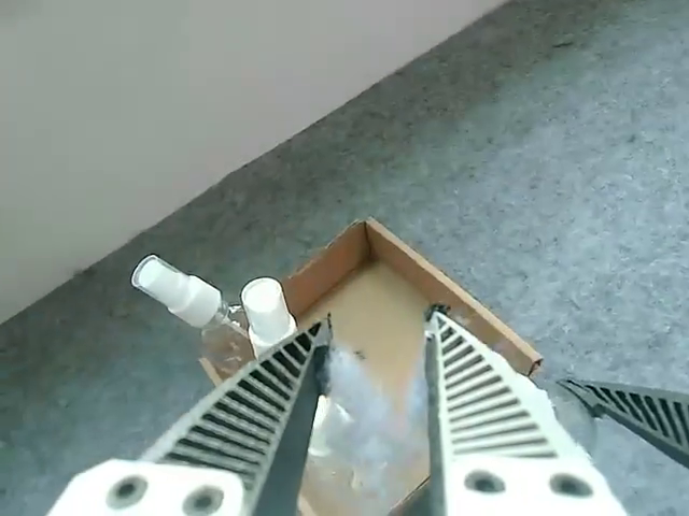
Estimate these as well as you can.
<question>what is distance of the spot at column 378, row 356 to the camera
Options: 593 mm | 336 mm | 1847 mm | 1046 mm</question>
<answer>336 mm</answer>
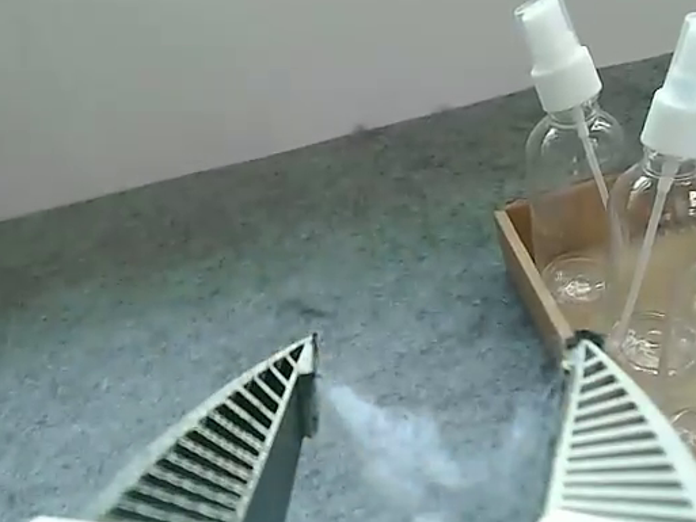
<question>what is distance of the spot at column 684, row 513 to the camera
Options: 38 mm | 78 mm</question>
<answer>78 mm</answer>
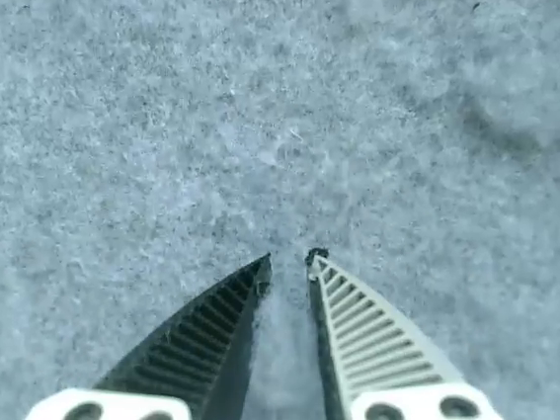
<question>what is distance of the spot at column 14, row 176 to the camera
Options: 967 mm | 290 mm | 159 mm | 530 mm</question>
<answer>159 mm</answer>
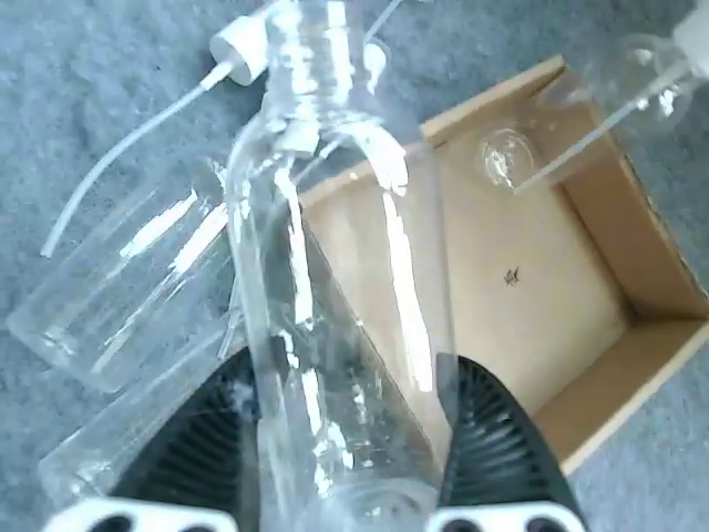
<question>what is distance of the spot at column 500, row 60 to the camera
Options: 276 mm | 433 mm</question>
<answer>276 mm</answer>
